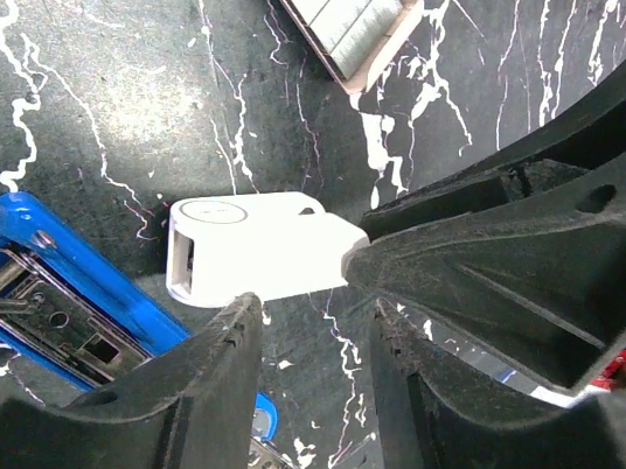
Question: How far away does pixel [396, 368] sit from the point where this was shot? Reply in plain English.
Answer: Somewhere near 9.0 centimetres.

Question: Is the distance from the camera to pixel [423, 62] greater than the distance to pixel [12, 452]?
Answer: Yes.

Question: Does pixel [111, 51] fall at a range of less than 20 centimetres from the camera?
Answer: Yes.

